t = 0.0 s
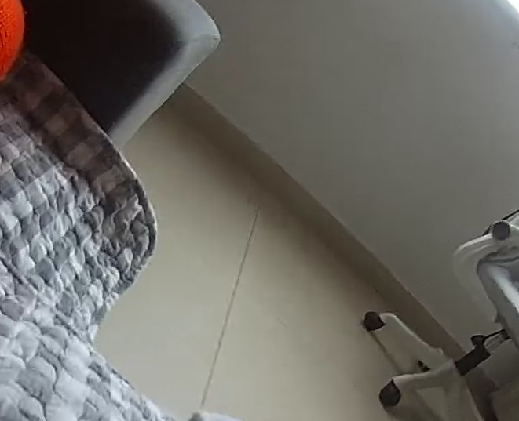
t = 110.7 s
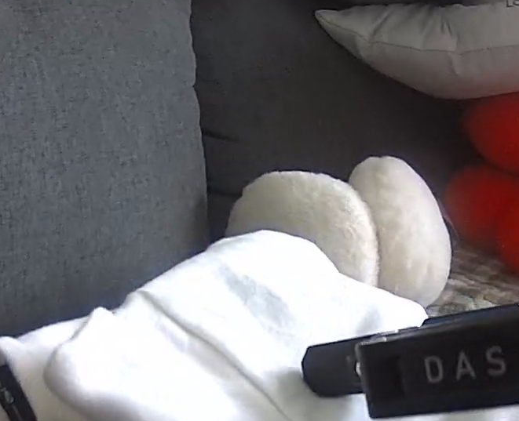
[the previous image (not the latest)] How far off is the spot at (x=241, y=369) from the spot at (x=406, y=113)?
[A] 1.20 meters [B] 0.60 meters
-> A
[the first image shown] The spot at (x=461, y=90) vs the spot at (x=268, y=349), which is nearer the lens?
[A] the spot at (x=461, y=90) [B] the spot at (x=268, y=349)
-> B
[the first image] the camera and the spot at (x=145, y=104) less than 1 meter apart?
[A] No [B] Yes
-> B
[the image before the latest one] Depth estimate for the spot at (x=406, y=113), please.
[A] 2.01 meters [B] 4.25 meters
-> A
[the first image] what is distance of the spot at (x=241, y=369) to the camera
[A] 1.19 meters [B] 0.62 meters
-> A
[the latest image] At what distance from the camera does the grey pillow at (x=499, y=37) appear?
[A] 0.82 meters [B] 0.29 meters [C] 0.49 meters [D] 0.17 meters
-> C
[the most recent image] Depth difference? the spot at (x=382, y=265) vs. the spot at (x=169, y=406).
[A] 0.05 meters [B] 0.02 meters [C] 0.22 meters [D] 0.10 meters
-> C
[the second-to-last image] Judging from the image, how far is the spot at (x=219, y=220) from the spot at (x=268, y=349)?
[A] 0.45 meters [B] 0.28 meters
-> A
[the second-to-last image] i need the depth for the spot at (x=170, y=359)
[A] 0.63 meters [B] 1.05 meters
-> B
